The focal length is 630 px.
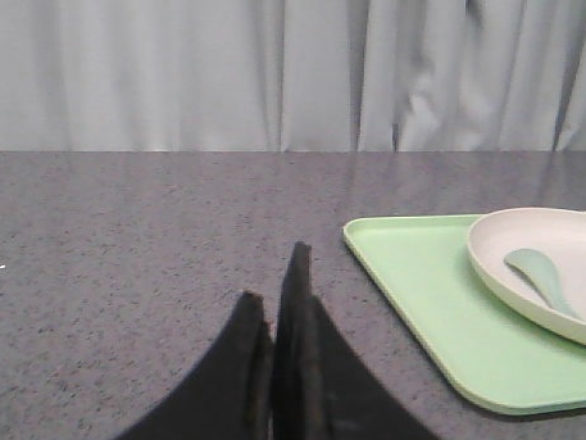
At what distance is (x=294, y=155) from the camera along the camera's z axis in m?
0.82

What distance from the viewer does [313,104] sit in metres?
0.81

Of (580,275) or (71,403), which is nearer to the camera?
(71,403)

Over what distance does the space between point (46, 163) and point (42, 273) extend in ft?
0.85

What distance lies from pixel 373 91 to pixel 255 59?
0.17m

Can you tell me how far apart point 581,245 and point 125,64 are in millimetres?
533

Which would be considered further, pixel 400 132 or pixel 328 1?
pixel 400 132

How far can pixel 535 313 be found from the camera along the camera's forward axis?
46.1cm

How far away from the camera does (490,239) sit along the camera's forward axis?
0.58m

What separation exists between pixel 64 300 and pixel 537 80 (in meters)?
0.72

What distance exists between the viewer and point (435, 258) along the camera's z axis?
57.2 centimetres

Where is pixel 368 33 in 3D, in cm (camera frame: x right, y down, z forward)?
(9.6, -23.6, 79.3)

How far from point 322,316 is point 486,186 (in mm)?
710

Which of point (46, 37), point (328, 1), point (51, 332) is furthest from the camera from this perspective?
point (328, 1)

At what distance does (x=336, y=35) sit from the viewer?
2.548ft

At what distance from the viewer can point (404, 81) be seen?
85.3 cm

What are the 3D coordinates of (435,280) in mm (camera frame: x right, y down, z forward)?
(120, 51, 537)

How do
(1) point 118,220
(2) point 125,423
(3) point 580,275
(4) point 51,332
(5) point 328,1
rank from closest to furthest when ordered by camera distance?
1. (2) point 125,423
2. (4) point 51,332
3. (3) point 580,275
4. (1) point 118,220
5. (5) point 328,1

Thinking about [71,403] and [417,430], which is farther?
[71,403]

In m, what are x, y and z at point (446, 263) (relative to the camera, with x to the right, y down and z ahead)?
(0.137, 0.039, 0.566)

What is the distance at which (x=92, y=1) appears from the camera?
0.70 metres

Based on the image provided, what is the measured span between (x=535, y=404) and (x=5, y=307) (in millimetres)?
359

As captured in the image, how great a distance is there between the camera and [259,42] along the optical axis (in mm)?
766
